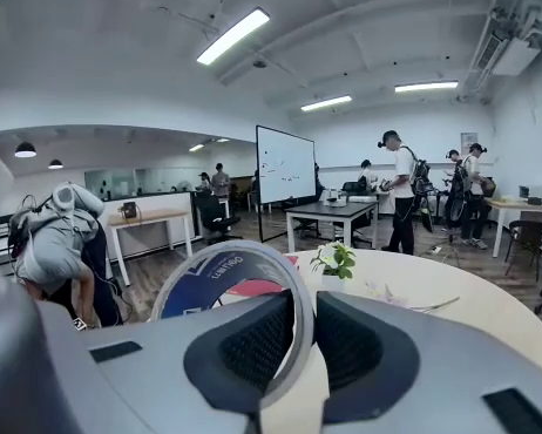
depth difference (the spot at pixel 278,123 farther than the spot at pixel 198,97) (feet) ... 5.5
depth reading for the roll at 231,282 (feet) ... 0.4
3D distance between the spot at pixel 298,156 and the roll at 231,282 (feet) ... 8.3
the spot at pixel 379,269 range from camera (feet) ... 1.9
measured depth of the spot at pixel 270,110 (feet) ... 15.1
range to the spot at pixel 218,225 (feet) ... 10.7
